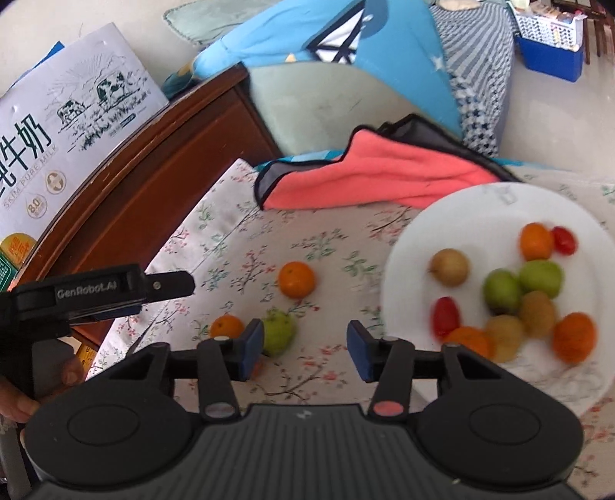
Pixel x=203, y=41 sits 54.0 cm from the camera.
In this photo, of pixel x=141, y=122 and pixel x=406, y=225, the one closer to the camera is pixel x=406, y=225.
Pixel x=308, y=193 lies at roughly 32.1 cm from the camera.
The camera sees pixel x=482, y=139 at a depth of 35.3 cm.
The segment joining pixel x=141, y=122 and pixel x=482, y=139 has a length of 52.7 cm.
The image puts pixel x=390, y=58 at a depth of 24.7 cm.
